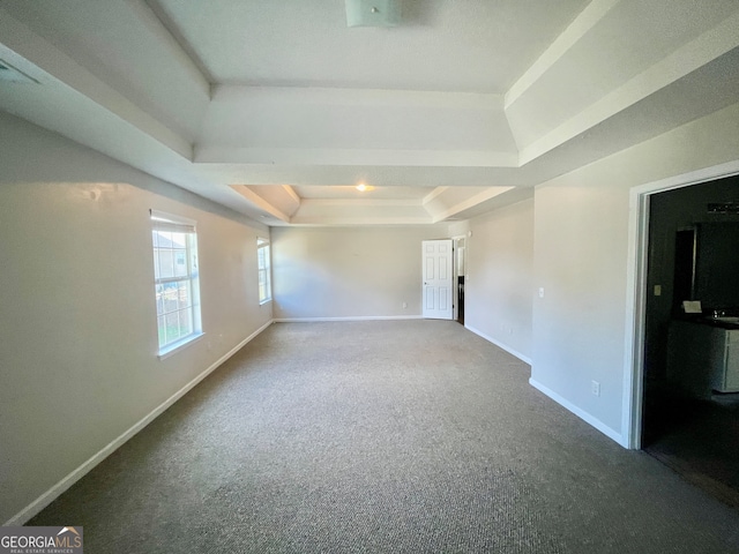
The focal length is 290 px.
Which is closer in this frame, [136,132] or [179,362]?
[136,132]

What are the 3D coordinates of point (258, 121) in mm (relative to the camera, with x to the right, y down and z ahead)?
(-882, -1229, 2311)

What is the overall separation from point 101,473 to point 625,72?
4.10 meters

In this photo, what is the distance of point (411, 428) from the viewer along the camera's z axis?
2549 mm

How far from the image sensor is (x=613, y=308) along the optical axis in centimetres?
236

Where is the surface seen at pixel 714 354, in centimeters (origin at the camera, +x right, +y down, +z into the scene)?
(345, 78, 292)

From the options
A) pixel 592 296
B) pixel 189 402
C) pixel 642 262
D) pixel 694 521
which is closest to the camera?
pixel 694 521

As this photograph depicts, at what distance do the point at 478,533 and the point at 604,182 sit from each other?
8.82 feet

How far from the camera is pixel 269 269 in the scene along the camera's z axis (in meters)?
7.13

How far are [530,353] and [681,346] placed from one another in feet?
4.94

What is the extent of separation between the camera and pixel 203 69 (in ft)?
6.57

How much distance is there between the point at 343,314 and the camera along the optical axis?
7.39 m

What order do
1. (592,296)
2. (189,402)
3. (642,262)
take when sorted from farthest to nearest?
(189,402), (592,296), (642,262)

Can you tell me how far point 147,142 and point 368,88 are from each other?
5.37 ft

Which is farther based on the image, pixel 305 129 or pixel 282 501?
pixel 305 129

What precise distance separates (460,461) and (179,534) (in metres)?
1.76

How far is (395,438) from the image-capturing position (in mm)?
2412

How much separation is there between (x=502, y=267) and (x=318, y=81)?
13.1ft

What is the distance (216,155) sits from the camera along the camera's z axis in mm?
2461

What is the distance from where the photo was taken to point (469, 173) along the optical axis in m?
2.82

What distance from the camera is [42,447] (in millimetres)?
1732

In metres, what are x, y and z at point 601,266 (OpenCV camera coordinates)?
(1.95, -0.09, 2.46)

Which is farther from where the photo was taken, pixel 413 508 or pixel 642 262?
pixel 642 262
